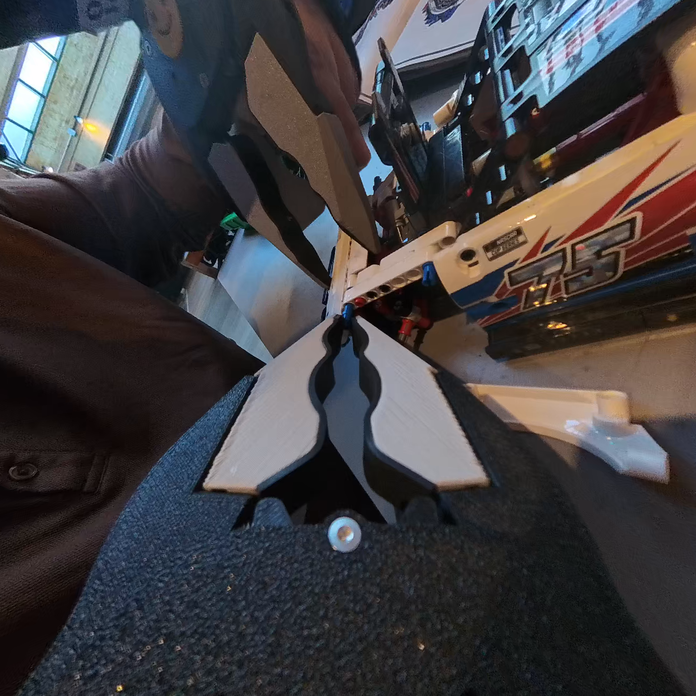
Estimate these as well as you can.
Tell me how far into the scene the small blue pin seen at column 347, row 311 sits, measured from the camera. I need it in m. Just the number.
0.146

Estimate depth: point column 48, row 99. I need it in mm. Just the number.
4207

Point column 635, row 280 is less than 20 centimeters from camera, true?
yes

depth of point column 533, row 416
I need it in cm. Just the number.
11.1

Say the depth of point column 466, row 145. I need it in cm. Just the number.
11.7

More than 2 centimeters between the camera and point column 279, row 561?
yes

